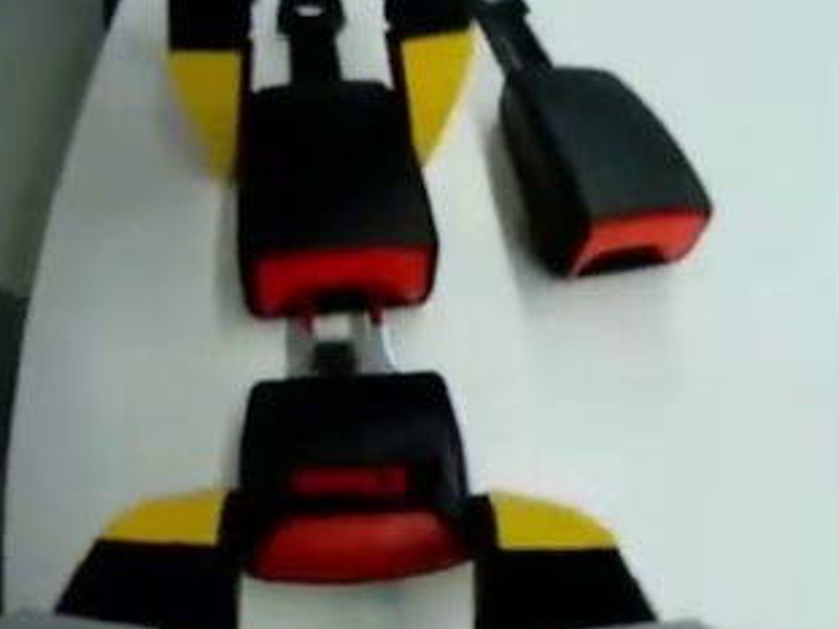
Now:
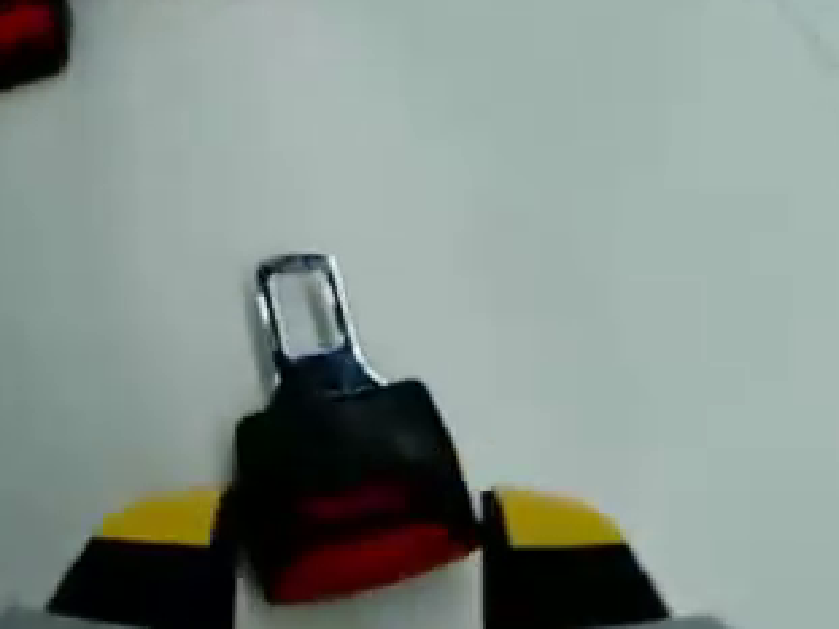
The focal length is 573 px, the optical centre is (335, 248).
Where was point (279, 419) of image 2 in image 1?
moved
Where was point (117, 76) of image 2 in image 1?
hidden
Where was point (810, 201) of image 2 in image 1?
out of view
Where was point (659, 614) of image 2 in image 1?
on the gripper
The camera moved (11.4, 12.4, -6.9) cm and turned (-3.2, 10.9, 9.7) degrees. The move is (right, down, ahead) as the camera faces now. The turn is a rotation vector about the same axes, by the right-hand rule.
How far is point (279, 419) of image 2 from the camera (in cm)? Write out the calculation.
Match in image 1: it moved, so can't triangulate
Depth ≈ 12.5 cm
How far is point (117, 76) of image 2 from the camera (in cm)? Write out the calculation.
Match in image 1: hidden, so can't triangulate
Depth ≈ 20.7 cm
